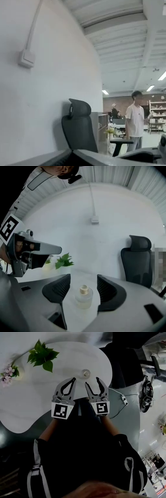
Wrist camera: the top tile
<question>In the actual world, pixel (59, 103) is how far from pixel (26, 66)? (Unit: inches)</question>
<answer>15.3 in.</answer>
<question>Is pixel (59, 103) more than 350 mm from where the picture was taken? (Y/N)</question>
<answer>Y.</answer>
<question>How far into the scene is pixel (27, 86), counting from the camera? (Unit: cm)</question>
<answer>46.7 cm.</answer>
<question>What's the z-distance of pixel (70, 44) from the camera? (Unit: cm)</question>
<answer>110.0 cm.</answer>
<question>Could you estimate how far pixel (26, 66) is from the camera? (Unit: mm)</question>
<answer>471 mm.</answer>
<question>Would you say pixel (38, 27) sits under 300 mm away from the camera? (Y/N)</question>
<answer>N.</answer>
